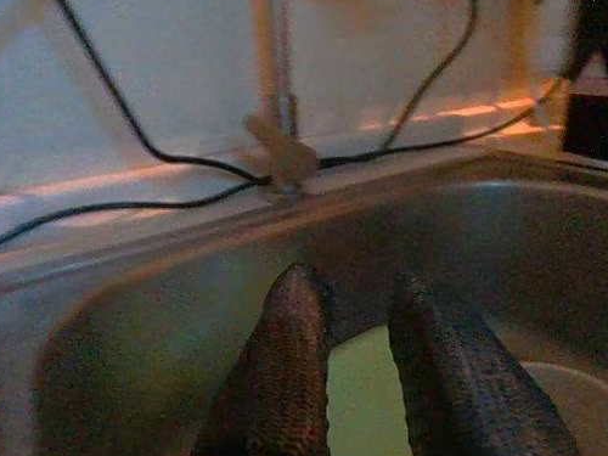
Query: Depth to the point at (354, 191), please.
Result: ~47.2 centimetres
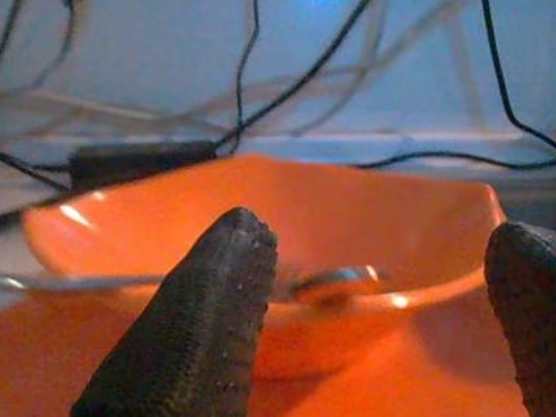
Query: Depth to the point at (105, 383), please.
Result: ~6.5 centimetres
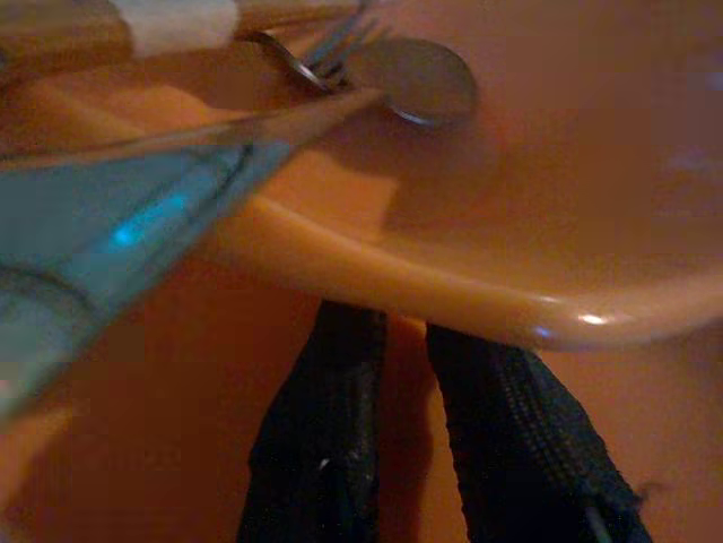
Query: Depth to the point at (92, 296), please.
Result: ~7.1 centimetres
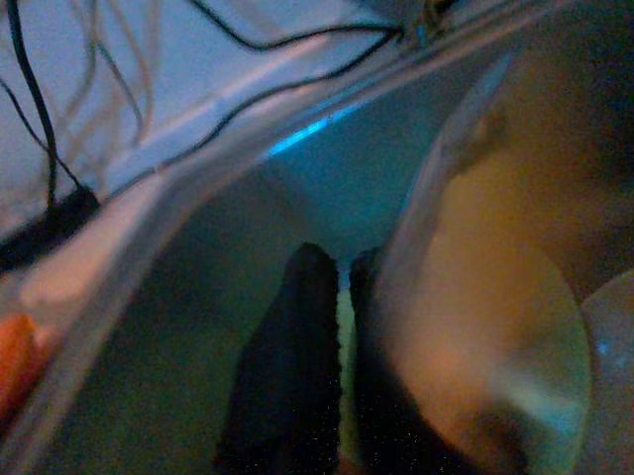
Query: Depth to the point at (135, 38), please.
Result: ~36.0 centimetres
